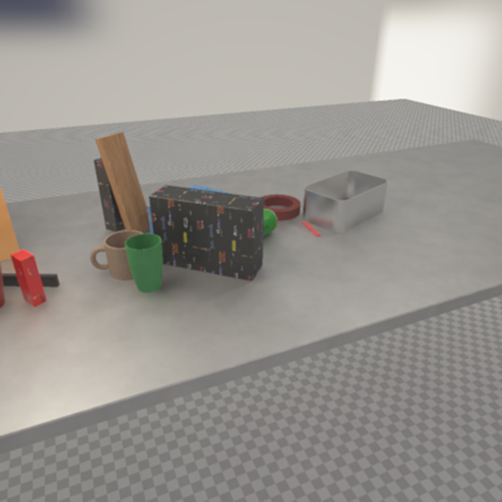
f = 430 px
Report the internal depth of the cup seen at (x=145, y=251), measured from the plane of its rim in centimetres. approximately 9 centimeters
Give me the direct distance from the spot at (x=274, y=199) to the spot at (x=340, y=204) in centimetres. approximately 21 centimeters
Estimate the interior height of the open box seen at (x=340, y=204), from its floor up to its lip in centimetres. approximately 8 centimeters
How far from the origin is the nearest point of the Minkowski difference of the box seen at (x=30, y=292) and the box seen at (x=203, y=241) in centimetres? approximately 21 centimeters
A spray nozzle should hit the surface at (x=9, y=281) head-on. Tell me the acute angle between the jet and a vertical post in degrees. approximately 88°
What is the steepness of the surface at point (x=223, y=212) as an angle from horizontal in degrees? approximately 90°
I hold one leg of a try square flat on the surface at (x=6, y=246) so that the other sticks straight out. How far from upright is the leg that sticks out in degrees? approximately 90°
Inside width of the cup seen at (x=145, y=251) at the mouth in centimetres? approximately 6 centimeters
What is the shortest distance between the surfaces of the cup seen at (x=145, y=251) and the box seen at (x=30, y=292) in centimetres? approximately 14 centimeters
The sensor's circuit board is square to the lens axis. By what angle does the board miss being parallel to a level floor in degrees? approximately 61°
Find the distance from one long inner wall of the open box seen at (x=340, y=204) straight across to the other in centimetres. approximately 12 centimeters
